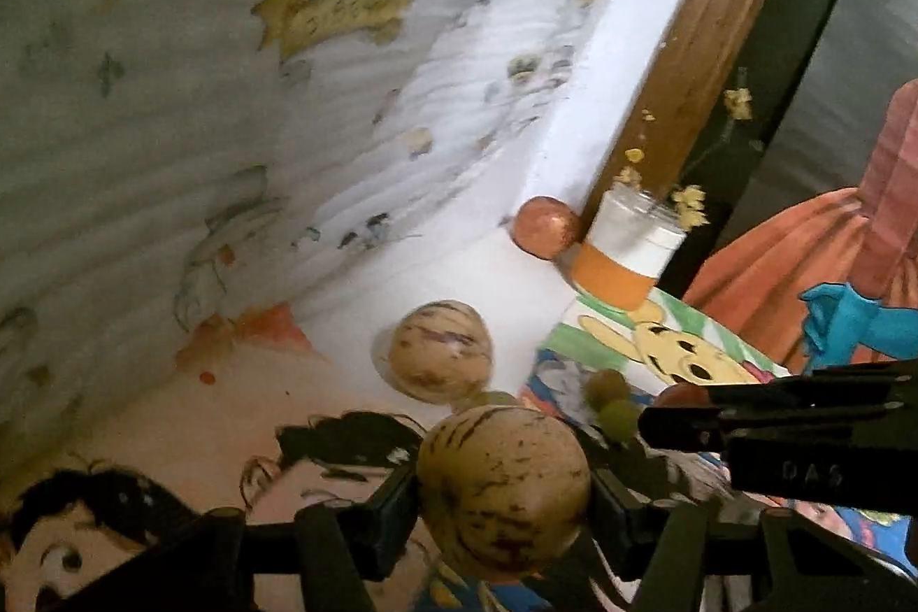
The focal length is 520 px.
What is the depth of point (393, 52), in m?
0.17
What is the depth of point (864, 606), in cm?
5.4
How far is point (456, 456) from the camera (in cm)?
13.7
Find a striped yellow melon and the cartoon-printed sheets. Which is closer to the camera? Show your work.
Striped yellow melon: at (504, 494), depth ~ 12.8 cm
Cartoon-printed sheets: at (168, 501), depth ~ 15.1 cm
Compare the depths: 12.8 < 15.1
Closer: striped yellow melon
